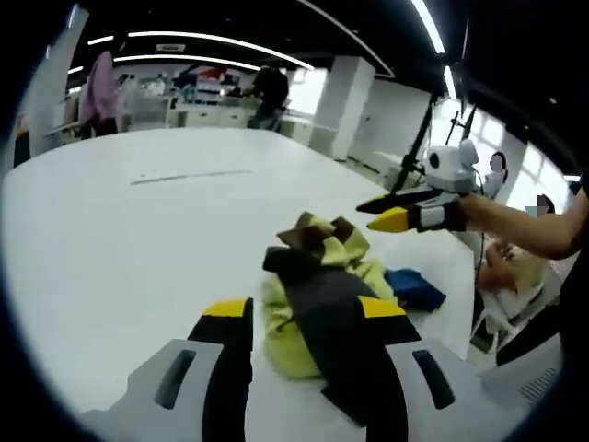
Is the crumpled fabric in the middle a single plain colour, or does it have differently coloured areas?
It has differently coloured areas, including yellow-green and dark grey or black.
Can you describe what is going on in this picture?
A gripper with two yellow-tipped jaws is positioned over a pile of crumpled fabric, while a person's arm reaches in from the right with a similar yellow-tipped gripper. Several other people can be seen in the background of a large indoor room with long ceiling lights.
What's the camera depth reading for point (x=415, y=161)? In m, please. A rough figure will do. Number only.
0.73
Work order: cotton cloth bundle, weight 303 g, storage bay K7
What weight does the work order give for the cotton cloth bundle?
303 g
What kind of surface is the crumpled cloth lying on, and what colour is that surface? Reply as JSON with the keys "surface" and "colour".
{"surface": "table", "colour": "white"}
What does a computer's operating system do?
It manages the computer's hardware and lets other programs run on it.
